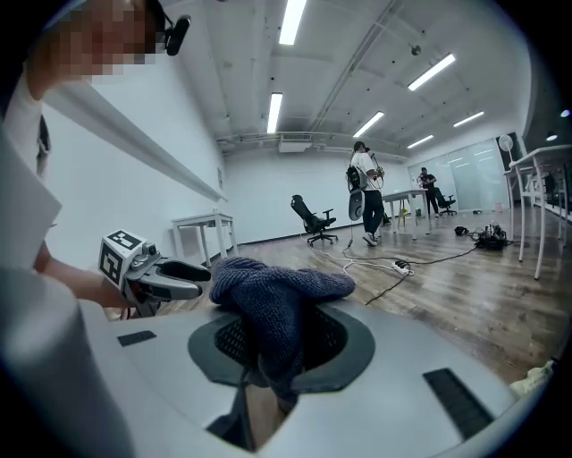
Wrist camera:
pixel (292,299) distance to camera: 3.4 inches
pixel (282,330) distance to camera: 3.2 inches
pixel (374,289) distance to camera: 31.3 inches
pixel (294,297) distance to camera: 3.4 inches
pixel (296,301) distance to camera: 3.4 inches
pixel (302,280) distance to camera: 3.4 inches
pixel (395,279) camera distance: 32.5 inches
